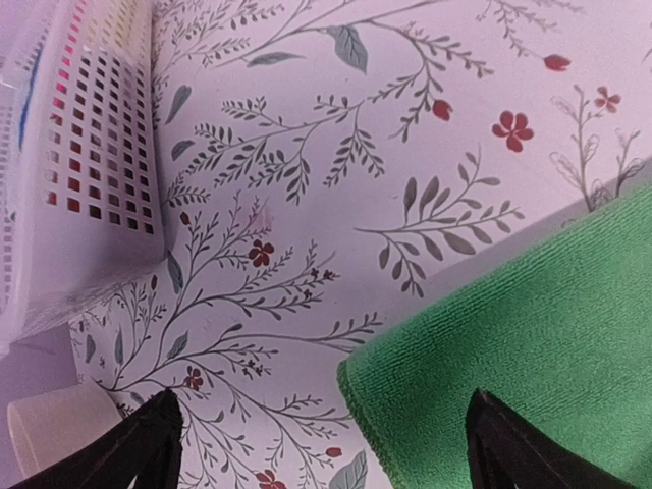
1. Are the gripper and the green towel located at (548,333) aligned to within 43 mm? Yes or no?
no
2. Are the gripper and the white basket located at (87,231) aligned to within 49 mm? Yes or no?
no
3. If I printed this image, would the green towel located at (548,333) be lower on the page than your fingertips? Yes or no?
no
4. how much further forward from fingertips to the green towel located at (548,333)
0.6 in
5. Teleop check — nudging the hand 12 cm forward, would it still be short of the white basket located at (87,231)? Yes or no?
no
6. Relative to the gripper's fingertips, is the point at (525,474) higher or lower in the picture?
lower
